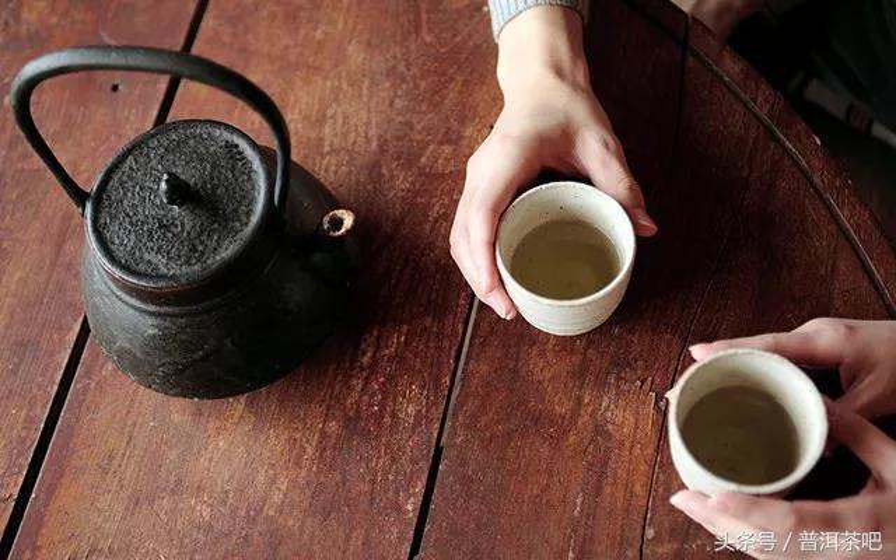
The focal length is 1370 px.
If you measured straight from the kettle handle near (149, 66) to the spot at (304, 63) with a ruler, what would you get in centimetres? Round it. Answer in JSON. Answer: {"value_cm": 26}
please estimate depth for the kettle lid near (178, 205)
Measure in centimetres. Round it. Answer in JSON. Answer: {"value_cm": 69}
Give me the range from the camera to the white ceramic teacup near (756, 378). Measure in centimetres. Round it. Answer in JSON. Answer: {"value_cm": 67}
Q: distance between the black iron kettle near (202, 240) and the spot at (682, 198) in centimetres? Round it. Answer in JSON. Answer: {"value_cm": 29}
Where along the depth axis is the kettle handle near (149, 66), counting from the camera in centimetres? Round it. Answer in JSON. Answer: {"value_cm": 64}
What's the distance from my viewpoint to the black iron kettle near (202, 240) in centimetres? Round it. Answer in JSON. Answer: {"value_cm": 69}
